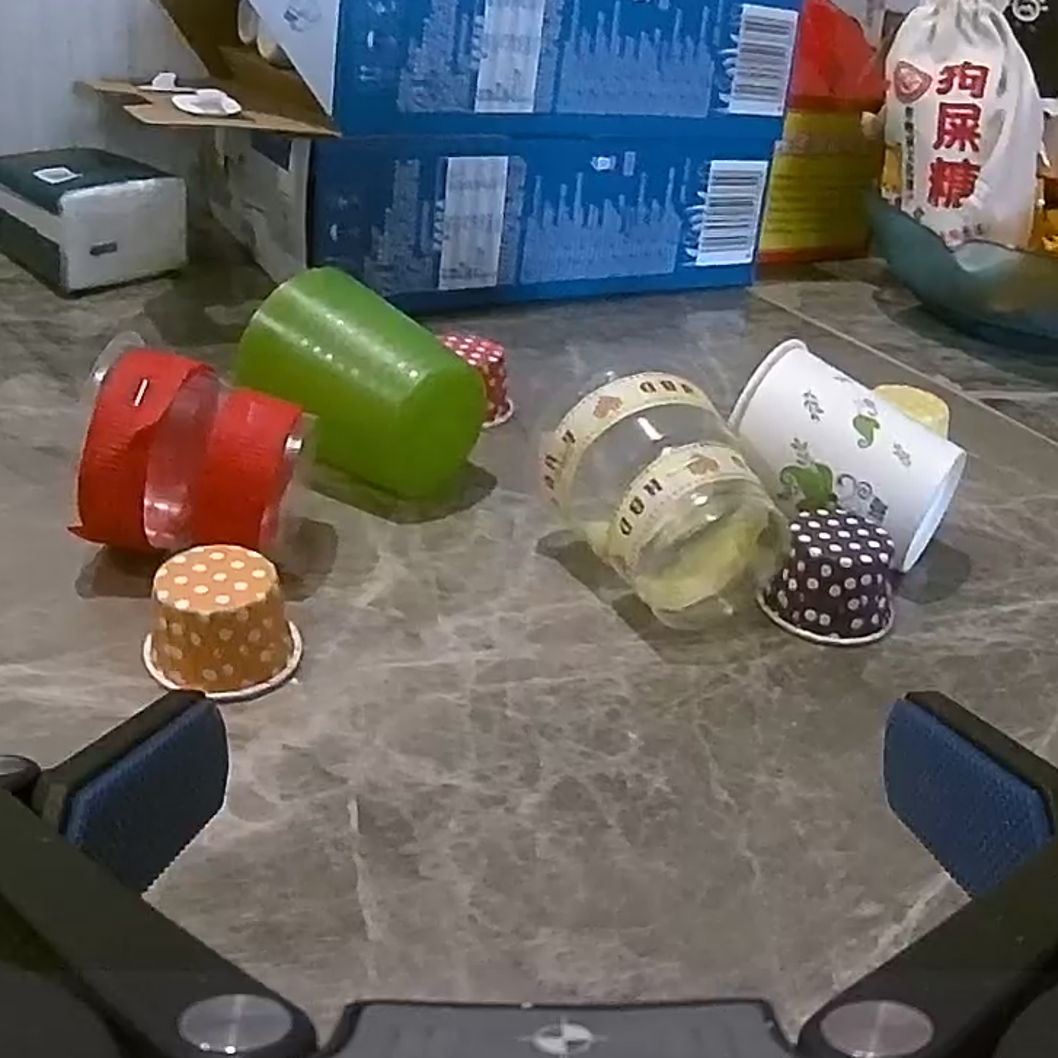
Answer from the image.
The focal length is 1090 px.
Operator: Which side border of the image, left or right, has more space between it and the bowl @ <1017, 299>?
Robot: left
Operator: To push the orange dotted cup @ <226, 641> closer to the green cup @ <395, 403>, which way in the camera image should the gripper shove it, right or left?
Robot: right
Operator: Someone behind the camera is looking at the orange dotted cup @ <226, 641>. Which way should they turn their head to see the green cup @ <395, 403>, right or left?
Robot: right
